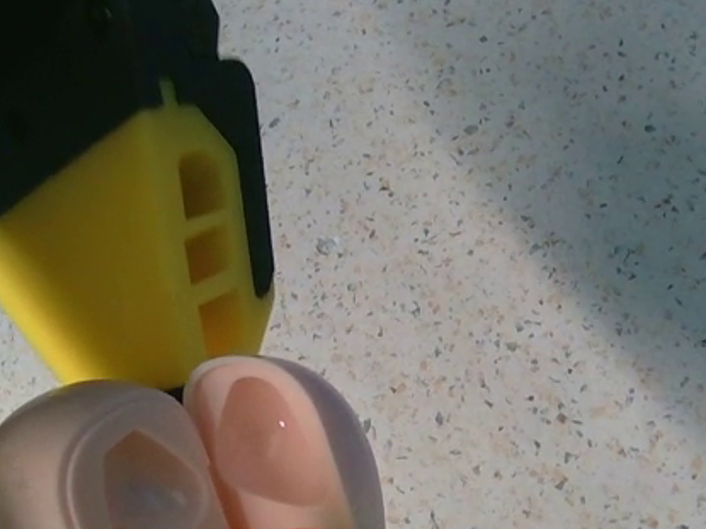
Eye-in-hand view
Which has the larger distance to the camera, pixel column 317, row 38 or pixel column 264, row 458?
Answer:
Pixel column 317, row 38
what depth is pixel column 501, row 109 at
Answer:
Approx. 25.7 centimetres
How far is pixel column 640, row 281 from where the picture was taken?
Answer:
Approx. 22.0 centimetres
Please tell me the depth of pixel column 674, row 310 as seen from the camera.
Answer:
Approx. 21.4 centimetres
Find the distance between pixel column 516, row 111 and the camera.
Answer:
Approx. 25.5 centimetres
